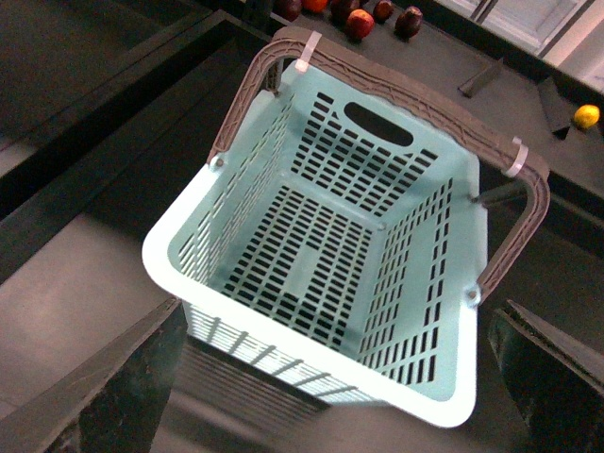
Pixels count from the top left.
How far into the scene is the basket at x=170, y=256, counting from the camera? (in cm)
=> Around 29.1 centimetres
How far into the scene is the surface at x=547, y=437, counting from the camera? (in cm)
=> Around 8.1 centimetres
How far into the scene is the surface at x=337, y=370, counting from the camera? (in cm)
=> Around 26.9 centimetres
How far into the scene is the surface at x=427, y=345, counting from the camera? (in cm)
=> Around 36.2 centimetres
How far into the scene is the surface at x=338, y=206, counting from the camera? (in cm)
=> Around 62.5 centimetres
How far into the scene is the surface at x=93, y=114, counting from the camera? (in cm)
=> Around 50.1 centimetres
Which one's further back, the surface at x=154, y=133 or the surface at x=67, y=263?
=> The surface at x=154, y=133
